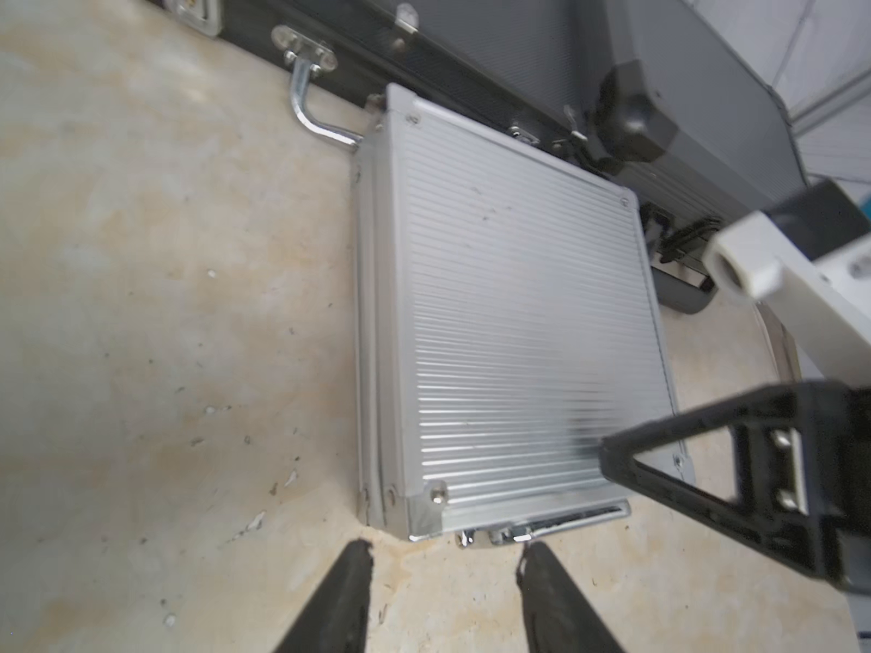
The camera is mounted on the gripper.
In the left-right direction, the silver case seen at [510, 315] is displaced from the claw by 4 cm right.
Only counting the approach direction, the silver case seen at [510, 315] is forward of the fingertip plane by 12 cm.
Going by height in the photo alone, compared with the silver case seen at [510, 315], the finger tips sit lower.
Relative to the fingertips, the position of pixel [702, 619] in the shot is lower.
